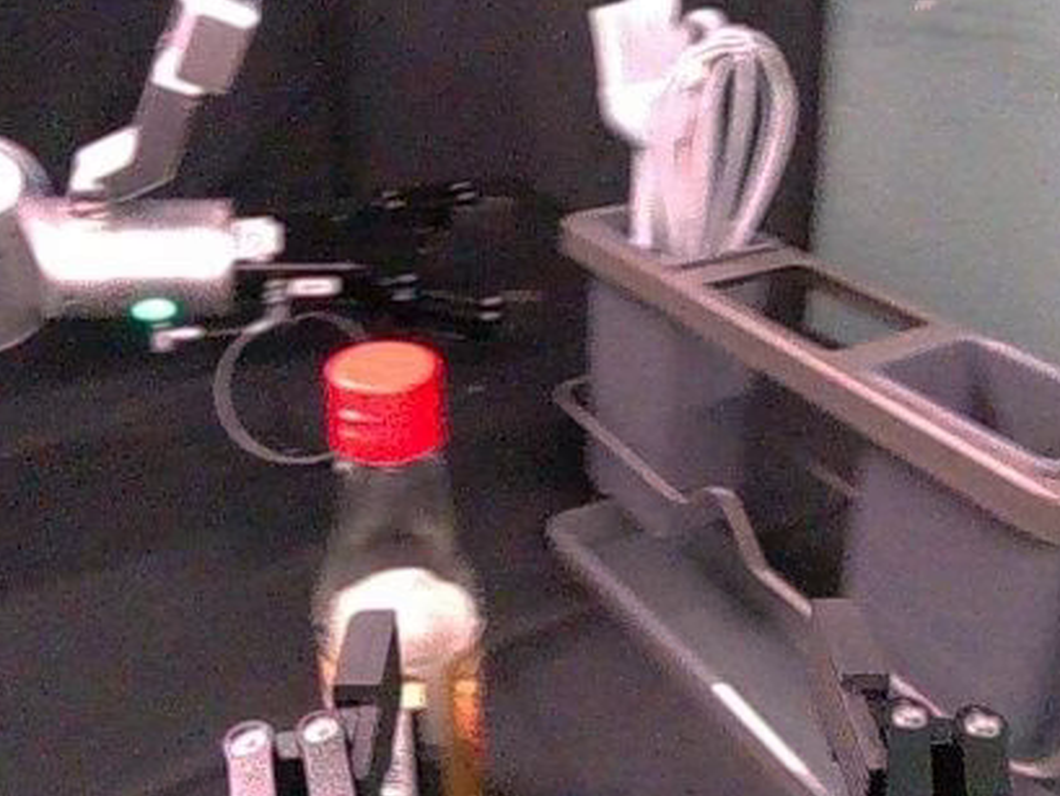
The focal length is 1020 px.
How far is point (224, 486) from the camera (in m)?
0.520
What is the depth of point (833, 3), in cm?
99.7
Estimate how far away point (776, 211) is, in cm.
105.2
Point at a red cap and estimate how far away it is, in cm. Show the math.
Pixel: (384, 387)
Opposite edges: (381, 343), (387, 465)
Size in the image = sqrt((387 - 381)**2 + (465 - 343)**2) = 122 px
Real size ~ 3.4 cm
Depth = focal length * real size / size in the image = 1020 * 3.4 / 122 = 28.4 cm
